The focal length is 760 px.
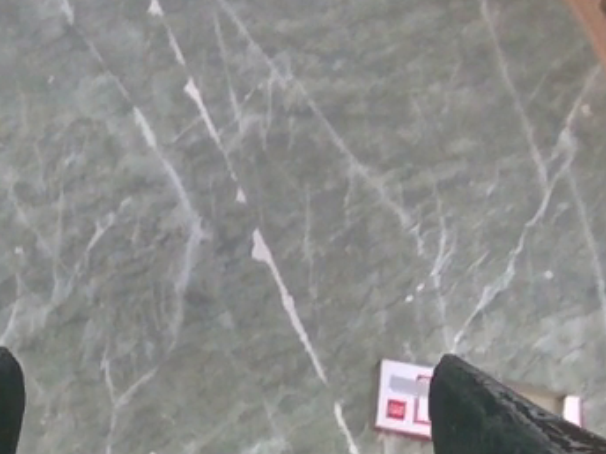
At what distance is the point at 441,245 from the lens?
0.473 metres

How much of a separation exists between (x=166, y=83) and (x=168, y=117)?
26 millimetres

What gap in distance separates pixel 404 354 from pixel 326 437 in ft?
0.222

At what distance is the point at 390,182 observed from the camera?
1.607 feet

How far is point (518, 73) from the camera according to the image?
1.827 feet

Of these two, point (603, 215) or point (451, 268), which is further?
point (603, 215)

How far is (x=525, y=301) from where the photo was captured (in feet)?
1.528

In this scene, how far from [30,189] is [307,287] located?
172mm

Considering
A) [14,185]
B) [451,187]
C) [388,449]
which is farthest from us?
[451,187]

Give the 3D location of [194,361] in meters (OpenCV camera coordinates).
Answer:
(-0.059, 0.073, 0.406)

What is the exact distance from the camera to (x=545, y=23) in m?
0.587

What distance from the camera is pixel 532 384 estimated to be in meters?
0.439

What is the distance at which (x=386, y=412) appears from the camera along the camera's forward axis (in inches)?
15.76

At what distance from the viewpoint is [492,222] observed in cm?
49.0

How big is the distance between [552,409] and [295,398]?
0.148 m

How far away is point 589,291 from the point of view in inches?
18.80

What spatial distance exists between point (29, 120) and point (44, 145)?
0.82 inches

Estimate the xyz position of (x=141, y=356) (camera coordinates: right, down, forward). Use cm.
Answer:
(-8.7, 7.0, 40.2)

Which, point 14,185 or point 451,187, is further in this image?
point 451,187

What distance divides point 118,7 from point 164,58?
0.053m

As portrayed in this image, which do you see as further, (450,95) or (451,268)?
(450,95)

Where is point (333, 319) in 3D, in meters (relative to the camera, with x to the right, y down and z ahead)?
(0.017, 0.053, 0.435)

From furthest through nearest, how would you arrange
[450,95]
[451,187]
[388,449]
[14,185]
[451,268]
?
1. [450,95]
2. [451,187]
3. [451,268]
4. [14,185]
5. [388,449]
